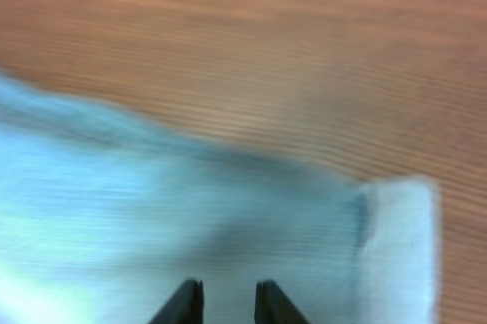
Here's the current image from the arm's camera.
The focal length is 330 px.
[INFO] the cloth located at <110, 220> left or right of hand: left
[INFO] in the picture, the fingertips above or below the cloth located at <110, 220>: below
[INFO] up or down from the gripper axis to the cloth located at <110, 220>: down
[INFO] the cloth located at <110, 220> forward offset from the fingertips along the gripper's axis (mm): 90
